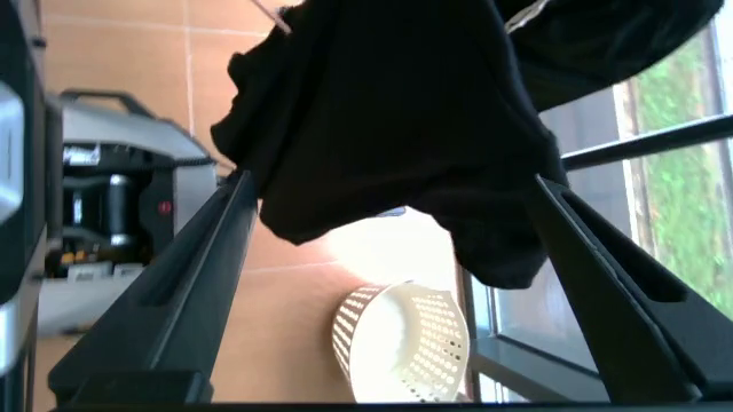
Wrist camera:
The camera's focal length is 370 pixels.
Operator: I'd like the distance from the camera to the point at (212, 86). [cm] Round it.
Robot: 123 centimeters
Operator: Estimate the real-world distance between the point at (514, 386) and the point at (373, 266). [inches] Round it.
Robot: 23 inches
